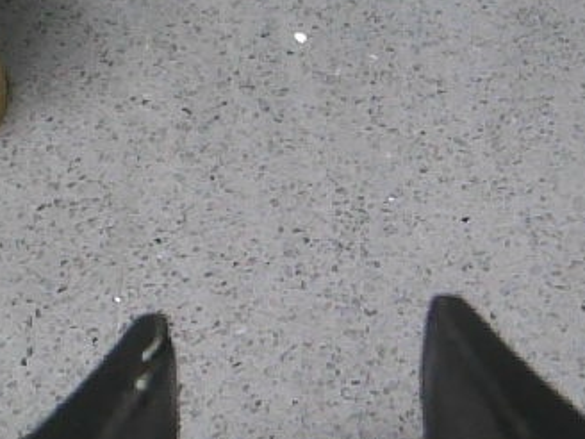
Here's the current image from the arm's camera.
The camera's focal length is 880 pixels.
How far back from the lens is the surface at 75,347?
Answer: around 29 centimetres
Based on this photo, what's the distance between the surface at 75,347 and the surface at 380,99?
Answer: around 14 centimetres
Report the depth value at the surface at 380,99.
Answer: around 34 centimetres
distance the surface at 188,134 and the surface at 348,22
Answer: around 8 centimetres
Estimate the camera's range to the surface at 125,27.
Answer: around 36 centimetres
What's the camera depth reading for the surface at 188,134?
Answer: around 33 centimetres
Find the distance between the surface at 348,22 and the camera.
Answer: around 36 centimetres
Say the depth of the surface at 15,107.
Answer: around 34 centimetres
